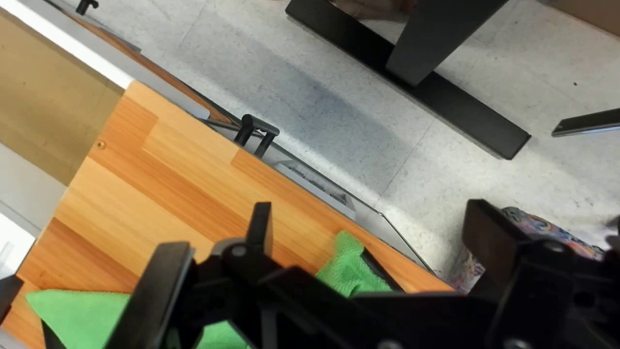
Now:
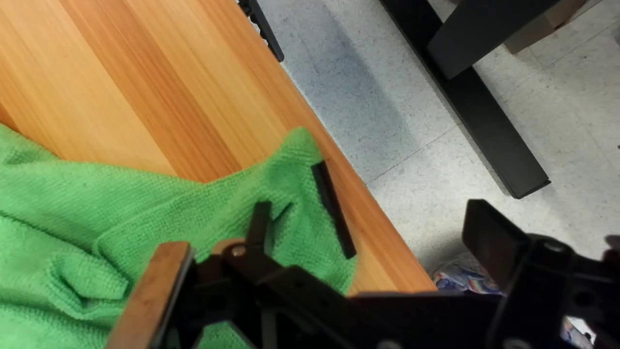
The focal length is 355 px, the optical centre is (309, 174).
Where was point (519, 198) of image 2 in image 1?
[511, 158]
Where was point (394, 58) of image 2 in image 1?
[362, 84]
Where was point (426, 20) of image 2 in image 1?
[376, 44]
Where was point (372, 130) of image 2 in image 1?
[367, 149]
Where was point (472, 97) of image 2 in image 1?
[438, 91]
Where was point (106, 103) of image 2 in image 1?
hidden
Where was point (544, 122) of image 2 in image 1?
[505, 88]
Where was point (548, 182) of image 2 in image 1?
[529, 136]
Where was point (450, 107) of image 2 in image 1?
[423, 105]
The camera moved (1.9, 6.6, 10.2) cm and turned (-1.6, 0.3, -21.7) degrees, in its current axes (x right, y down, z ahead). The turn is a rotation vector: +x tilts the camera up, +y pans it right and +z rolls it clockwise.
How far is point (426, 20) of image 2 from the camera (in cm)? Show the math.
Same point in image 1: (376, 44)
Lens distortion: small
With the camera's turn undone = (376, 44) rotated by (1.6, -0.3, 21.7) degrees = (420, 67)
Shift in y = 67 - 20 = 47 px
Pixels from centre = 67 - 174 = -107 px
Depth = (focal length × move down - pixels from centre × move ahead) / shift = (355 × 6.6 - (-107) × 10.2) / 47 = (2343 - (-1091.4)) / 47 = 3434.4 / 47 = 73.1 cm
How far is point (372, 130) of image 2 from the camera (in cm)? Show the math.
Same point in image 1: (367, 149)
Lens distortion: small
With the camera's turn undone = (367, 149) rotated by (1.6, -0.3, 21.7) degrees = (372, 162)
Shift in y = 162 - 130 = 32 px
Pixels from centre = 162 - 174 = -12 px
Depth = (focal length × move down - pixels from centre × move ahead) / shift = (355 × 6.6 - (-12) × 10.2) / 32 = (2343 - (-122.4)) / 32 = 2465.4 / 32 = 77.0 cm
